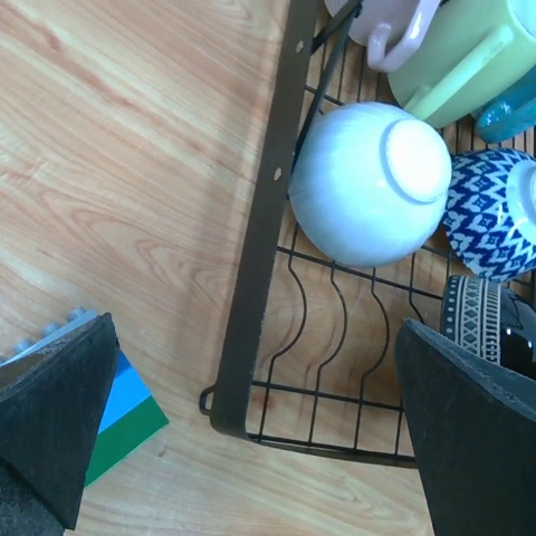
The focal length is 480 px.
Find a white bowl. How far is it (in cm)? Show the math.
Location: (371, 178)
Edges: (342, 264), (398, 108)
Span in the image = sqrt((398 - 342)**2 + (264 - 108)**2) = 166 px
Actual span ~ 10.7 cm
Distance from the camera = focal length * actual span / span in the image = 480 * 10.7 / 166 = 30.9 cm
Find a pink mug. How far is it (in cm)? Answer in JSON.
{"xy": [403, 22], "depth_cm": 33.5}
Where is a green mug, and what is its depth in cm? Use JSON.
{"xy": [489, 36], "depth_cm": 31.2}
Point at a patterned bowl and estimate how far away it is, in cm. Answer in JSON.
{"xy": [509, 206], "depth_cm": 36.0}
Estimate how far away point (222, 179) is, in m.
0.34
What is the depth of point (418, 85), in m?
0.37
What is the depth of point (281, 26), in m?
0.39
